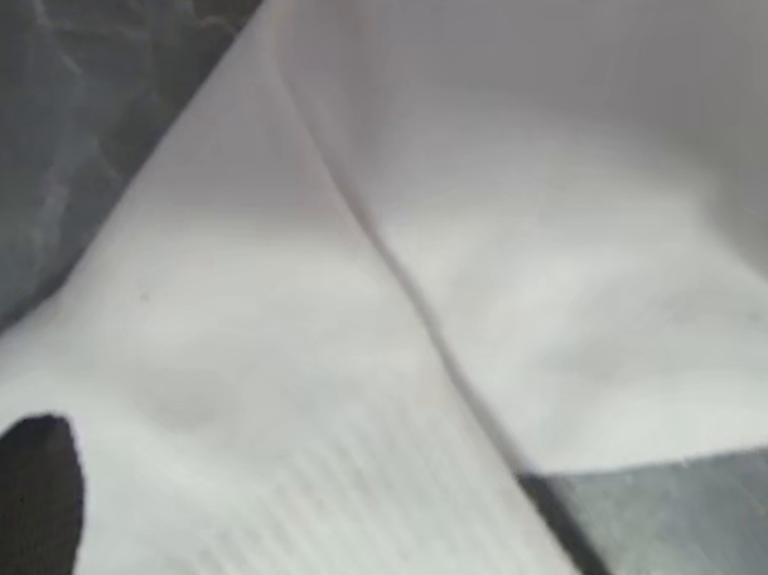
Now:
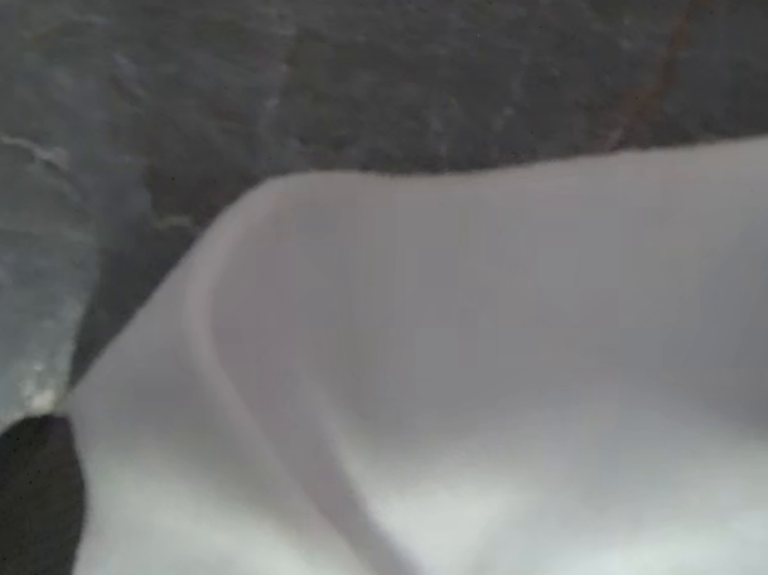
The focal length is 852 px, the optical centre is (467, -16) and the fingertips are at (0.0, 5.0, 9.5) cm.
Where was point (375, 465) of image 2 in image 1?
[381, 198]
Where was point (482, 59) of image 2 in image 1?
out of view
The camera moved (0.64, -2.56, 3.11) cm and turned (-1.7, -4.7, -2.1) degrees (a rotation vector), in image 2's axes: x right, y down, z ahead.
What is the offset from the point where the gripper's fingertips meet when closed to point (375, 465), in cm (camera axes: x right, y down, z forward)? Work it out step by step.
Same point in image 1: (381, 198)
Lens distortion: small
Without the rotation = (381, 198) rotated by (1.7, 4.7, 2.1) degrees = (444, 168)
Parallax in y = 168 - 465 = -297 px
Pixels from centre = 168 - (-16) = 184 px
Depth = (focal length * move down - pixels from centre * move ahead) / parallax = (852 * (-2.56) - 184 * 3.11) / (-297) = (-2181.12 - 572.24) / (-297) = -2753.36 / (-297) = 9.3 cm
Right of the camera: about -1.0 cm
Down from the camera: about 4.9 cm
Offset = (right, down, depth) - fingertips = (-1.0, 4.9, 9.3) - (0.0, 5.0, 9.5) = (-1.0, -0.1, -0.2) cm
Between the fingers? yes
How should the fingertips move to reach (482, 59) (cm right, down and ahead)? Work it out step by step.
Same point in image 1: out of view, so can't triangulate
Depth by eye: about 9.9 cm
Right of the camera = (x - centre x) * depth / focal length = (482 - 467) * 9.9 / 852 = 0.2 cm
Down from the camera = (y - centre y) * depth / focal length = (59 - (-16)) * 9.9 / 852 = 0.9 cm
Offset = (right, down, depth) - fingertips = (0.2, 0.9, 9.9) - (0.0, 5.0, 9.5) = (0.2, -4.1, 0.4) cm
Between the fingers? no
